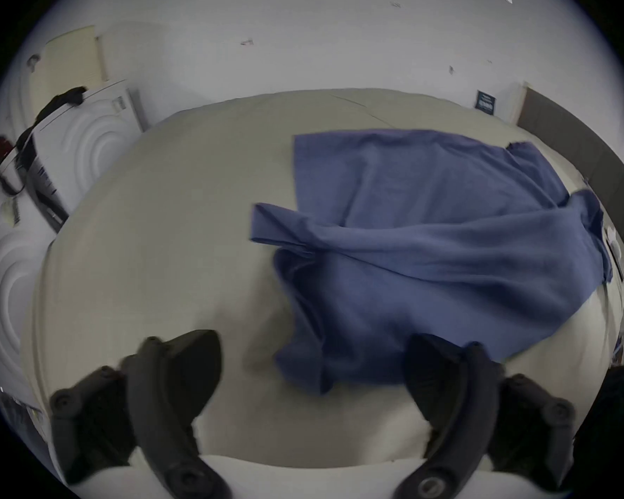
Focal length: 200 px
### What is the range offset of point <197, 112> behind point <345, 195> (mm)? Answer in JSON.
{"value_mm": 372}

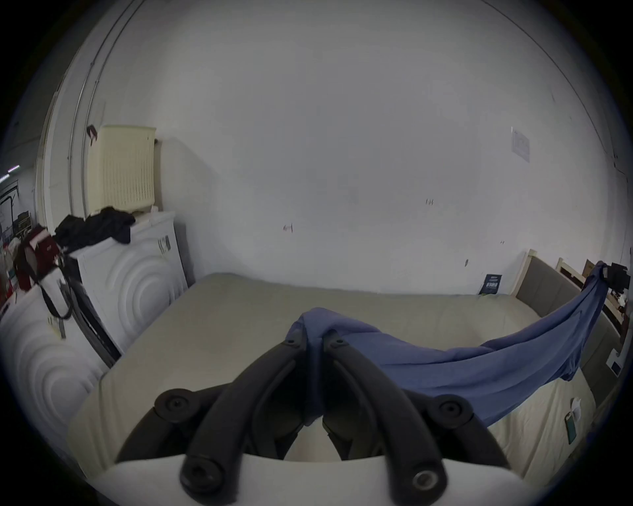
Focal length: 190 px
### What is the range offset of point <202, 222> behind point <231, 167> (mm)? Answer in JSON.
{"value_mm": 115}

